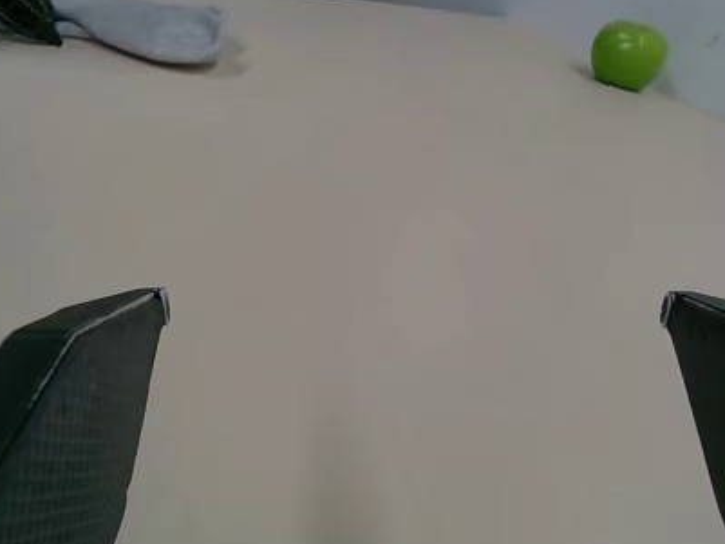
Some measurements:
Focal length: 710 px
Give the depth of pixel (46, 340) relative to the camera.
73 mm

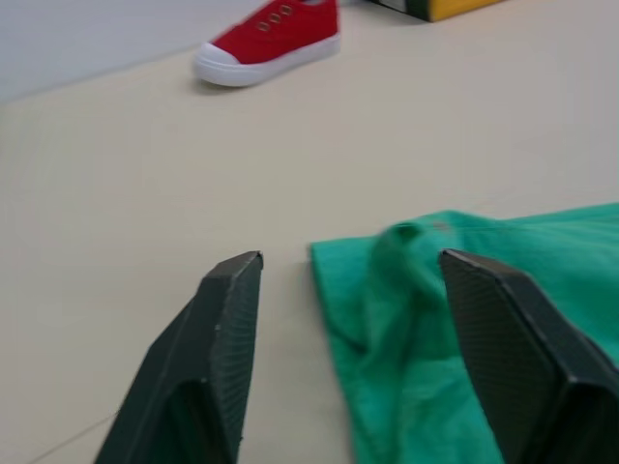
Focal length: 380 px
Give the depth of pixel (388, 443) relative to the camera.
135 mm

